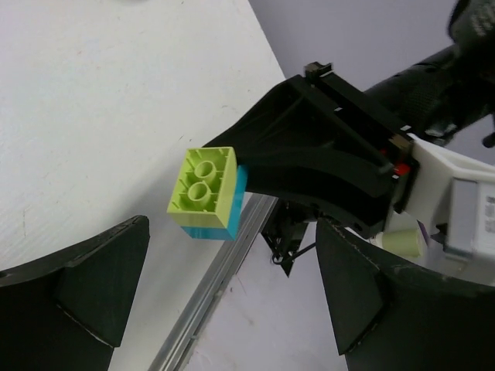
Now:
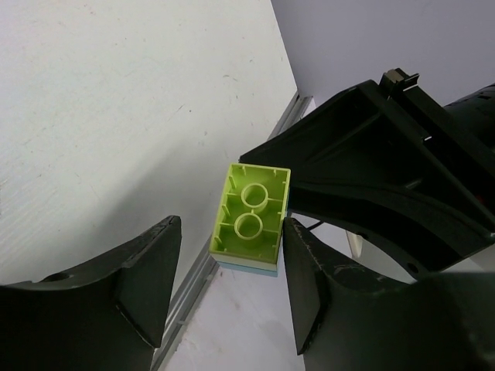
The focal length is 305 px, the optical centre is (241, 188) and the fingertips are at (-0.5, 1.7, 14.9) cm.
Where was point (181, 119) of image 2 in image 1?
[182, 147]
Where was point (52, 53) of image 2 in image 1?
[66, 103]
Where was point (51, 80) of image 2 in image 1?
[65, 124]
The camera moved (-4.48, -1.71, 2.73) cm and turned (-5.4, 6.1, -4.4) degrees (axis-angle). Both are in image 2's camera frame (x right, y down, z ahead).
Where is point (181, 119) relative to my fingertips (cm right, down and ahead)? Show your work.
Same point in image 1: (182, 147)
Lens distortion: small
Without the rotation = (182, 147) rotated by (5.4, -6.1, 4.4) degrees = (151, 110)
Parallax in x = 151 - 181 = -30 px
Pixels from centre = 151 - 241 = -90 px
Depth = (focal length × move right - pixels from centre × move ahead) / parallax = (305 × (-4.48) - (-90) × 2.73) / (-30) = (-1366.4 - (-245.7)) / (-30) = -1120.7 / (-30) = 37.4 cm
Right of the camera = (x - centre x) × depth / focal length = (181 - 241) × 37.4 / 305 = -7.4 cm
Down from the camera = (y - centre y) × depth / focal length = (119 - 188) × 37.4 / 305 = -8.5 cm
Offset = (right, down, depth) - fingertips = (-7.4, -8.5, 37.4) - (-0.5, 1.7, 14.9) = (-6.9, -10.2, 22.5) cm
Between the fingers? no
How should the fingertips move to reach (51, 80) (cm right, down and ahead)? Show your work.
Same point in image 1: (65, 124)
Lens distortion: small
Without the rotation = (65, 124) rotated by (5.4, -6.1, 4.4) degrees = (20, 71)
Parallax in x = 20 - 51 = -31 px
Pixels from centre = 20 - 241 = -221 px
Depth = (focal length × move right - pixels from centre × move ahead) / parallax = (305 × (-4.48) - (-221) × 2.73) / (-31) = (-1366.4 - (-603.33)) / (-31) = -763.07 / (-31) = 24.6 cm
Right of the camera ≈ -15.6 cm
Down from the camera ≈ -8.9 cm
Offset = (right, down, depth) - fingertips = (-15.6, -8.9, 24.6) - (-0.5, 1.7, 14.9) = (-15.1, -10.6, 9.7) cm
Between the fingers? no
